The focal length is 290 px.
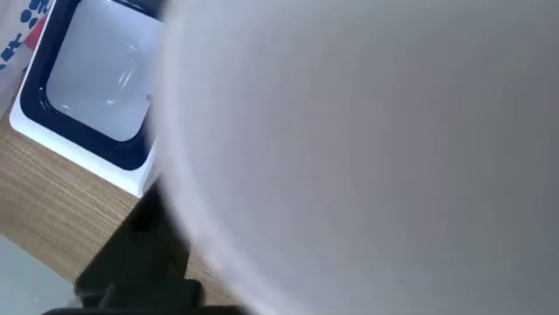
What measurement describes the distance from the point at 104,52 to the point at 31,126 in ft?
0.193

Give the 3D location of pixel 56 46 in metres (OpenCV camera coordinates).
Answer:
(-0.123, -0.061, 0.156)

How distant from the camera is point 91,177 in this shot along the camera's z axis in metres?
0.211

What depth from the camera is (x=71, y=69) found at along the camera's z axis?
15.6 centimetres

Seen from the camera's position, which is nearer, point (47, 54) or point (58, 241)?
point (47, 54)

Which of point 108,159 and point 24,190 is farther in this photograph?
point 24,190

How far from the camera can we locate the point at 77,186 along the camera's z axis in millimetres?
211

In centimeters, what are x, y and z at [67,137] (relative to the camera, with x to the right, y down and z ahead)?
(-11.4, -1.0, 15.2)

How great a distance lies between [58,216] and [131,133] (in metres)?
0.120

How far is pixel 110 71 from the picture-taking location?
152 millimetres

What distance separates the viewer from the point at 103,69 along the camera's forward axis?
15.3 cm

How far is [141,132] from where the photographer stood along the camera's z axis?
14.7 centimetres

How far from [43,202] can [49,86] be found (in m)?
0.104

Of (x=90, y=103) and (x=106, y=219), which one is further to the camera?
(x=106, y=219)

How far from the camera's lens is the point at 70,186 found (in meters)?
0.211

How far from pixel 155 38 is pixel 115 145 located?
0.197 ft

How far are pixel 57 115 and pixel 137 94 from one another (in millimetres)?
49

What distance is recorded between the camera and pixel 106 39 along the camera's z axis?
0.152m

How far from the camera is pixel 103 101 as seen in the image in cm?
15.2

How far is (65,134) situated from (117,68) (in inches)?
1.79

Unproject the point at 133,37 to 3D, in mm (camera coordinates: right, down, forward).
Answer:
(-77, -64, 150)
